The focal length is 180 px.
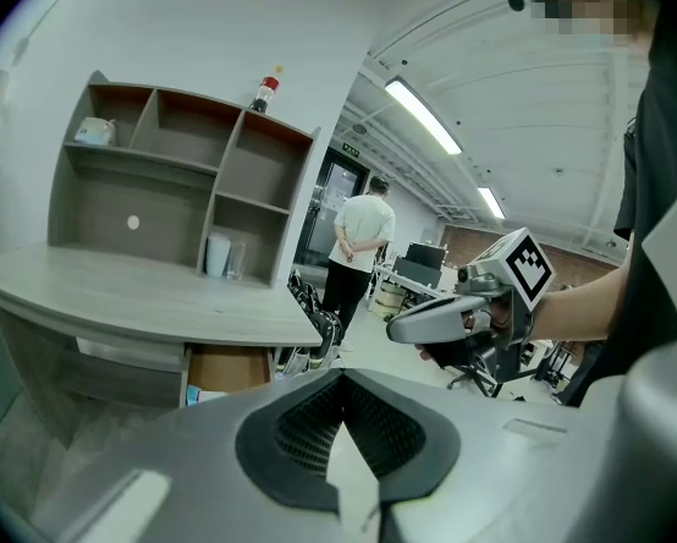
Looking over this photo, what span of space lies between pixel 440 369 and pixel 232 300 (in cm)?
216.1

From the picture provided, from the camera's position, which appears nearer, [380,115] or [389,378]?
[389,378]

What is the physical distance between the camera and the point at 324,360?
1.29 meters

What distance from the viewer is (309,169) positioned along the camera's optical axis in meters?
0.72

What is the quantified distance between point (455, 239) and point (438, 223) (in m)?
0.71

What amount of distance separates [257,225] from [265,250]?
10.4 cm

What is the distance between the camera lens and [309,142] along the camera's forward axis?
0.60m

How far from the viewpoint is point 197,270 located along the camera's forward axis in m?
0.52

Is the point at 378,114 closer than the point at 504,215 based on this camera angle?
Yes

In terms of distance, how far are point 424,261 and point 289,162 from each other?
2.35 metres

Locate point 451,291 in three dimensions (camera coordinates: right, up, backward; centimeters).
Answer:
(138.0, -23.8, -202.5)

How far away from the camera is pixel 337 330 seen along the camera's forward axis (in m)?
1.35

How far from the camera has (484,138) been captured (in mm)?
1818

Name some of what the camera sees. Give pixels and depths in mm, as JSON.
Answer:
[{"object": "drawer", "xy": [230, 369], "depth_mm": 375}]

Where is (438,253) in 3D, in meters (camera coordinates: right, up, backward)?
(1.367, 0.253, -2.341)

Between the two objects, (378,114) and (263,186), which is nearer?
(263,186)

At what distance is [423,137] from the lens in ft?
7.90

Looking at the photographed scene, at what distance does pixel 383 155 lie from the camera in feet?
11.36
